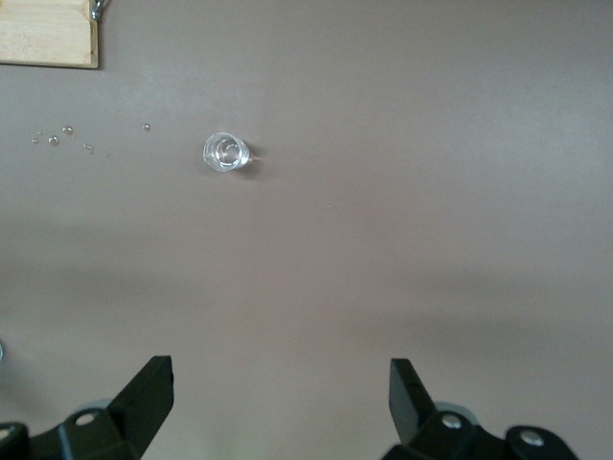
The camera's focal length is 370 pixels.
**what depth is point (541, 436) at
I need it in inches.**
3.7 in

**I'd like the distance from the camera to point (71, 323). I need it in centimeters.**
58.6 cm

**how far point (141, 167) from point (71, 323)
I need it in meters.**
0.280 m

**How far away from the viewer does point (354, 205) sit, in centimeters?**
52.9 cm

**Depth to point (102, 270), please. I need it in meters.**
0.568 m

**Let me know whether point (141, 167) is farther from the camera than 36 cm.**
yes

